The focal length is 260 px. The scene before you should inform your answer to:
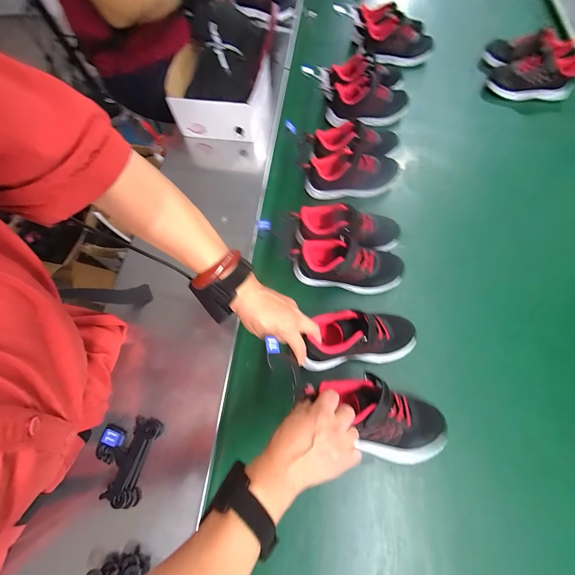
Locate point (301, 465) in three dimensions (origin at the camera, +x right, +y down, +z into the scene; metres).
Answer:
(0.015, 0.188, 0.276)

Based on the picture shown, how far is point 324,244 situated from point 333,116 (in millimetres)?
385

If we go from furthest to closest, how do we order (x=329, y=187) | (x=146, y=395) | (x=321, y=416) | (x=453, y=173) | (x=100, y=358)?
(x=453, y=173), (x=329, y=187), (x=146, y=395), (x=100, y=358), (x=321, y=416)

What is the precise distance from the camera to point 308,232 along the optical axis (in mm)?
487

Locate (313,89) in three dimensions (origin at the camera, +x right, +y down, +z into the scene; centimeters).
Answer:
(6.8, -52.9, 69.8)

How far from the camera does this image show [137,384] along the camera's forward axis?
448 mm

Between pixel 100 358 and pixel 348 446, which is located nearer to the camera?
pixel 348 446

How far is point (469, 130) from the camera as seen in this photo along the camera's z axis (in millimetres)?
656

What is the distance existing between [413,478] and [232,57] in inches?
35.12

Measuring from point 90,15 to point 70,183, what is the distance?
2.790 feet

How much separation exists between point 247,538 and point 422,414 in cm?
27.2

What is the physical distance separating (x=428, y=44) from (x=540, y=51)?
0.26m

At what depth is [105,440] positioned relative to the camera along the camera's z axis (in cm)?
37.3

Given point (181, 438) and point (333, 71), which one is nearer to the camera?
point (181, 438)

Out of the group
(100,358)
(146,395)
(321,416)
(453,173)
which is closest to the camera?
(321,416)

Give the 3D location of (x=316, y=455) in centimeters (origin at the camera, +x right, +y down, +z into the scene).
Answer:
(3.1, 18.2, 28.2)

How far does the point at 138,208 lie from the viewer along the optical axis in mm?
264

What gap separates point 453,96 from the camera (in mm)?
696

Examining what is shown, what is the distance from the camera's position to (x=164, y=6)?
0.71 metres

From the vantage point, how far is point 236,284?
12.41 inches

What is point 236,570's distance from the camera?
205 millimetres

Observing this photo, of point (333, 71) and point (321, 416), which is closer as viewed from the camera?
point (321, 416)

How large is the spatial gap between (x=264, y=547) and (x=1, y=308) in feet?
0.94
